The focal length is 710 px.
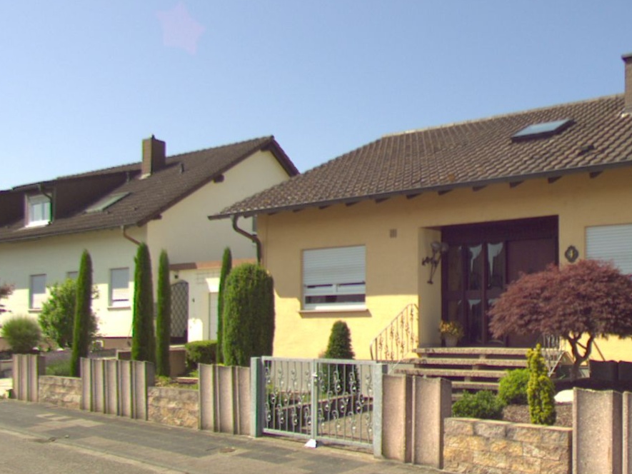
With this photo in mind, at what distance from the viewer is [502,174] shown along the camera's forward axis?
41.5 feet

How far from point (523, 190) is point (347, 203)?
400cm

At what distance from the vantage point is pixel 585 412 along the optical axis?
24.0ft

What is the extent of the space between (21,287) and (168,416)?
20859 mm

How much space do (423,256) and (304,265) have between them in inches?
115

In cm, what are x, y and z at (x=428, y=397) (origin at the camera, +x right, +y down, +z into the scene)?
(119, 165, 738)

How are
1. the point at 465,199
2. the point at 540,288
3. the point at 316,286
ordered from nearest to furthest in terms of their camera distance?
the point at 540,288 → the point at 465,199 → the point at 316,286

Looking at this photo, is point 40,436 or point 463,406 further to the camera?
point 40,436

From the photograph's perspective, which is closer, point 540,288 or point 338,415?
point 540,288

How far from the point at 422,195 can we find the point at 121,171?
20.9 meters

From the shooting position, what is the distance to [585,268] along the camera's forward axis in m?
9.21

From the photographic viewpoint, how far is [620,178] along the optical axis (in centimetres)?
1125

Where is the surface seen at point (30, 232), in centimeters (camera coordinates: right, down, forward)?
(-1028, -5, 2843)

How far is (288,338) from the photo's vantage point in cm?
1571

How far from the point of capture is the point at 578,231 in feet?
38.1

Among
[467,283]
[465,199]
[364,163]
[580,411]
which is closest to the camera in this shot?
[580,411]

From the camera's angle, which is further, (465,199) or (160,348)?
(160,348)

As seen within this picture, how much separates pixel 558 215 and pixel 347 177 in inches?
181

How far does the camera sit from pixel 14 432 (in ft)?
36.0

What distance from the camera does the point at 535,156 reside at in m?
11.8

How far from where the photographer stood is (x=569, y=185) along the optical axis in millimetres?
11805

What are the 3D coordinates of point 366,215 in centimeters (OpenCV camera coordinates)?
(106, -43, 1464)

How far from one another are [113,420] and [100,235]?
16550mm
